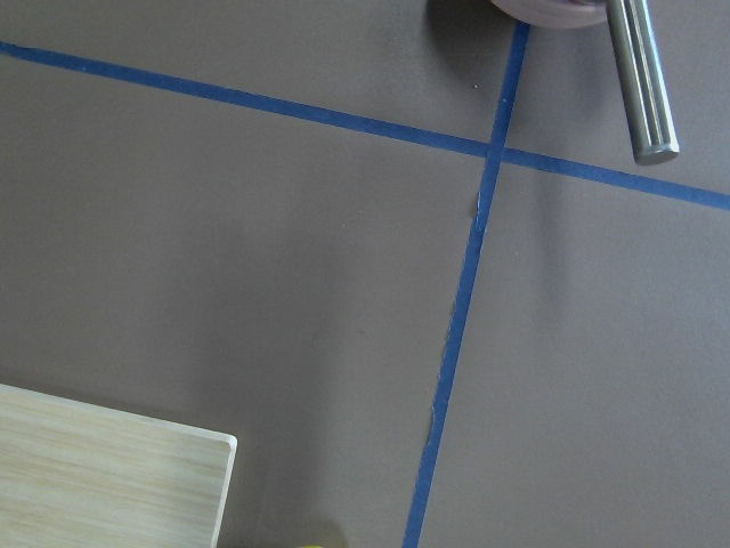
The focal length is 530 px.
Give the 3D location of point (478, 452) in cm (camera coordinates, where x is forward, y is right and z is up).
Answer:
(35.7, 7.6, -12.2)

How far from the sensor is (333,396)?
0.359 meters

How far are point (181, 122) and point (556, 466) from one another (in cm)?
34.7

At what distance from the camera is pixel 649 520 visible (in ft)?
1.167

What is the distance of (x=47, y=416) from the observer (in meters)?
0.347

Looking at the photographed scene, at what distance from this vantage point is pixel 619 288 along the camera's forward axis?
14.17 inches

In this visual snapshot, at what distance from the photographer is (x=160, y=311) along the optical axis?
0.361 metres

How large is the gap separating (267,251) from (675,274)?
0.918 ft

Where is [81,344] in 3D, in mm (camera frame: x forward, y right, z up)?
(360, -195, -49)

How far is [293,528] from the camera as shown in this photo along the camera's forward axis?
1.168 feet

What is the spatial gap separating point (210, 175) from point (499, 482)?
0.287 metres

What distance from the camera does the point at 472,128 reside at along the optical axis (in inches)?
14.29

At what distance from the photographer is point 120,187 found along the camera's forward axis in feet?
1.191

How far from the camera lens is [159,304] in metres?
0.361

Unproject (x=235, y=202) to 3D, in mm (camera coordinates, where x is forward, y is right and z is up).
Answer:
(362, -90, 48)

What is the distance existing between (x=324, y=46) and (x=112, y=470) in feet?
1.048

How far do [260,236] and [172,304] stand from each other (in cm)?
7.6

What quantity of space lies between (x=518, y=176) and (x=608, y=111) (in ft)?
0.253
